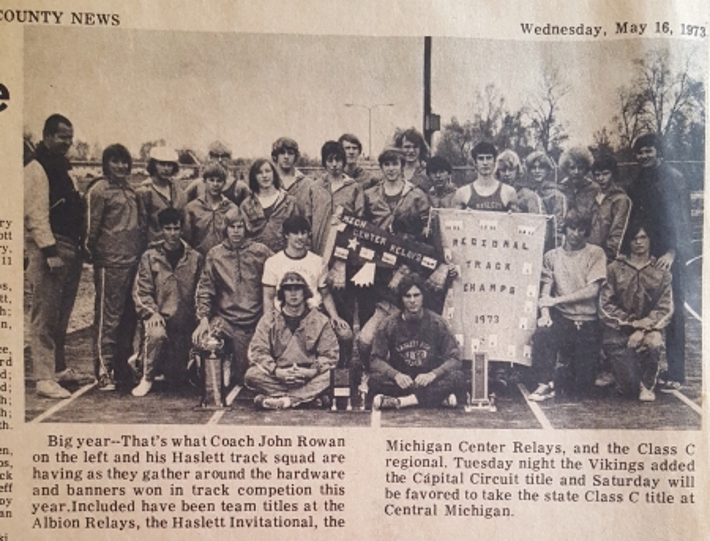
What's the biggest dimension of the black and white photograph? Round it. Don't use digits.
Sixteen centimetres.
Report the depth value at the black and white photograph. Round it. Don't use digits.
Twenty-six centimetres.
